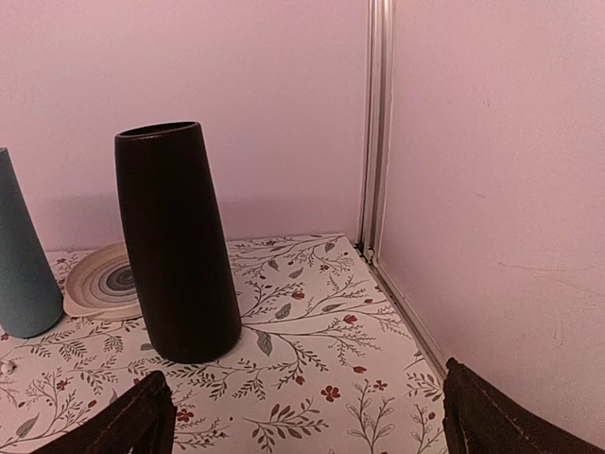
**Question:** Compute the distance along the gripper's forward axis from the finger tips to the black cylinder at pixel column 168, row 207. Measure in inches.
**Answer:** About 5.6 in.

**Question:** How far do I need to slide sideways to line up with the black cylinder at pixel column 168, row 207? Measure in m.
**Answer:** Left 0.098 m.

